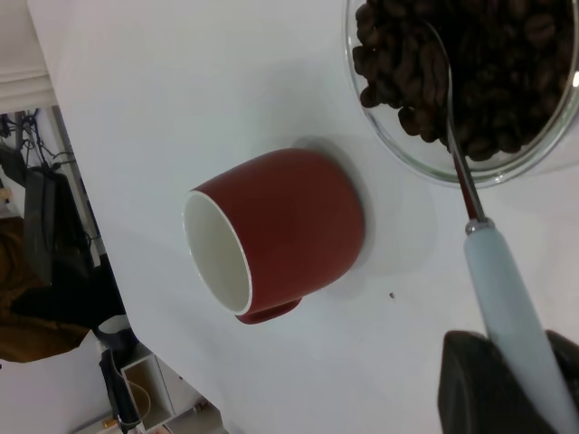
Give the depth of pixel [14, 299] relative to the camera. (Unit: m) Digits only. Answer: 2.347
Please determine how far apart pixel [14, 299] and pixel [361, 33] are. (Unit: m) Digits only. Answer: 2.482
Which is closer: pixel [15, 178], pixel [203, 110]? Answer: pixel [203, 110]
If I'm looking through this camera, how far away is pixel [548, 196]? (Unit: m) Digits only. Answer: 0.241
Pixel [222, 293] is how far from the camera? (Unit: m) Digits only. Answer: 0.348
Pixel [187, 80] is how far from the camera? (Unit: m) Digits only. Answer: 0.481
